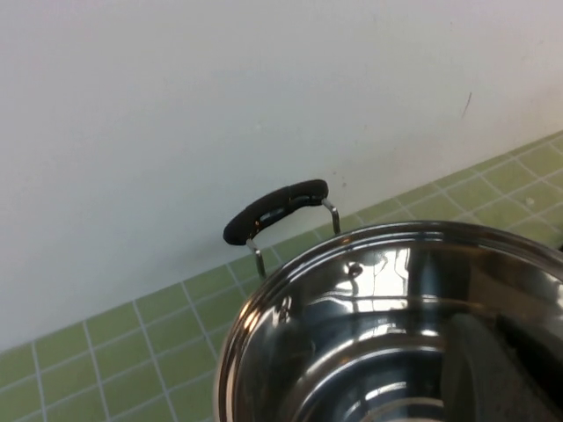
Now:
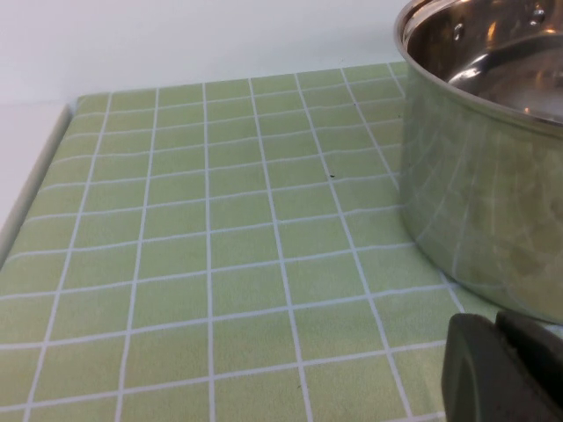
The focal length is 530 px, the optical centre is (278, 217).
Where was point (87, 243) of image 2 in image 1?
out of view
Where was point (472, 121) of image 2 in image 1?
out of view
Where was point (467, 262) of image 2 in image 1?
out of view
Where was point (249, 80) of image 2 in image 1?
[84, 325]
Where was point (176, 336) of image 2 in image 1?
out of view
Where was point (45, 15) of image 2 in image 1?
out of view
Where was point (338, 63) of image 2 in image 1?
[176, 277]
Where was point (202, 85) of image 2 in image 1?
[32, 346]
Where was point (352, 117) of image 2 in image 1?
[202, 360]
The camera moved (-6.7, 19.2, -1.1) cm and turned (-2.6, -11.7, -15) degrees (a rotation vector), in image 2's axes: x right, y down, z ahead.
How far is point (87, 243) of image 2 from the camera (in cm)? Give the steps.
Match in image 1: out of view, so can't triangulate
Depth ≈ 39.0 cm
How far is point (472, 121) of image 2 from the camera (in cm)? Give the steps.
Match in image 1: out of view, so can't triangulate
Depth ≈ 25.2 cm
